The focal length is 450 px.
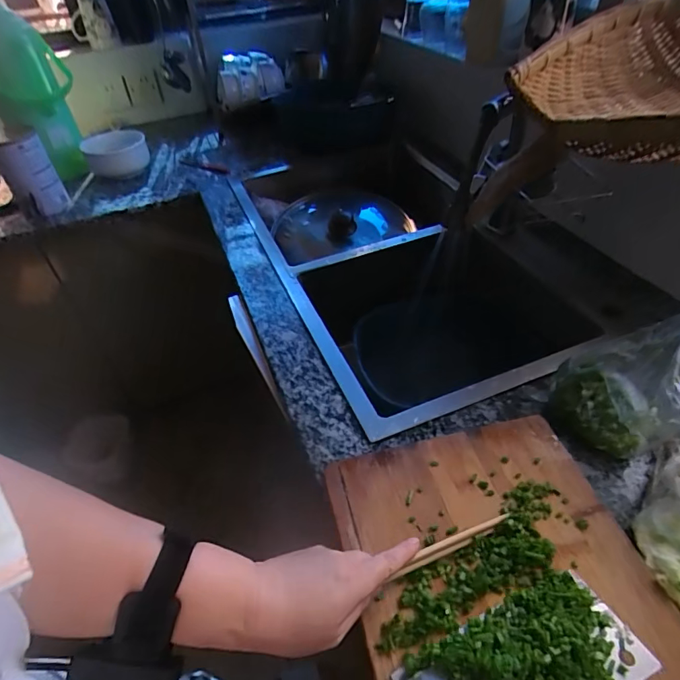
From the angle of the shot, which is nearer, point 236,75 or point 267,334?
point 267,334

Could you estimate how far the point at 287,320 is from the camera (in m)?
0.701

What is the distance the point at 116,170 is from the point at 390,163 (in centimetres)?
67.7

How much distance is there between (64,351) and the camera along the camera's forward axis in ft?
4.187

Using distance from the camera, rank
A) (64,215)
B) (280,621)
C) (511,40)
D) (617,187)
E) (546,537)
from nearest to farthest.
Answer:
(280,621)
(546,537)
(617,187)
(511,40)
(64,215)

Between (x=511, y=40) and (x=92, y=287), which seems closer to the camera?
(x=511, y=40)

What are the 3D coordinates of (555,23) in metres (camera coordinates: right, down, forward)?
(0.380, -0.559, 0.802)

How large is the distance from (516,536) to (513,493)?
4.8 cm

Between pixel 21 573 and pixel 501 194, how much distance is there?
651 mm

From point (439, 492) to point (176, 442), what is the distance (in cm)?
111.2

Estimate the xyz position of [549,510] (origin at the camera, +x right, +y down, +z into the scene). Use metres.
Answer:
(0.204, 0.166, 0.441)

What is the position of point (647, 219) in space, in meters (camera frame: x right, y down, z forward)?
(0.423, -0.166, 0.625)

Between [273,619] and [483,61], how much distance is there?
1.034m

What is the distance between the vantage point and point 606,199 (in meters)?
0.601

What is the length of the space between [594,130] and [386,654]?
1.863ft

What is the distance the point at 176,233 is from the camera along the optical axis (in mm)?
1087

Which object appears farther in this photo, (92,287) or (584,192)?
(92,287)

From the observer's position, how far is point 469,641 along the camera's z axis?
366mm

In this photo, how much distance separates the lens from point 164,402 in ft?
4.505

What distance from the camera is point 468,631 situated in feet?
1.215

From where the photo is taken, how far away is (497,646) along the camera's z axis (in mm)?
360

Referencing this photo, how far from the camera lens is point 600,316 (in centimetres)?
69.6

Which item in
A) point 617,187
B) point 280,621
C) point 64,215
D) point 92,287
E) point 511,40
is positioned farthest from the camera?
point 92,287
